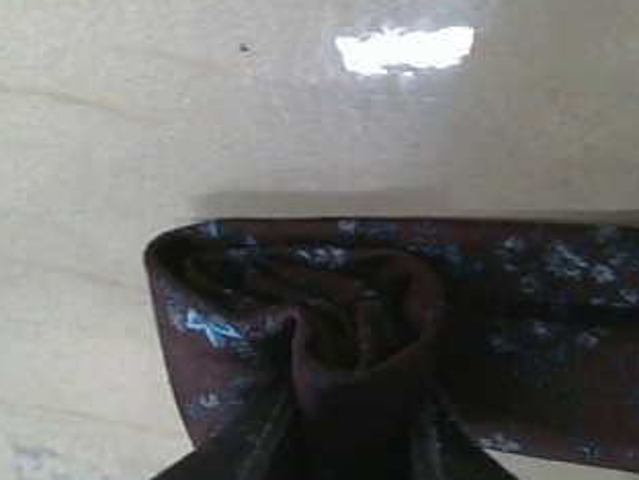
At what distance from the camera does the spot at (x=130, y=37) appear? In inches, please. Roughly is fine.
6 inches.
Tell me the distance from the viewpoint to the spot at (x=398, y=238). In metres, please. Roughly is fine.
0.15 metres.
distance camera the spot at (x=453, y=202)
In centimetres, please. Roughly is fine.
14 centimetres.
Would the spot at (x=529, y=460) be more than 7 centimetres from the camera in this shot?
Yes.
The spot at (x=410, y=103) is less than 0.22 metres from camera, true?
Yes.
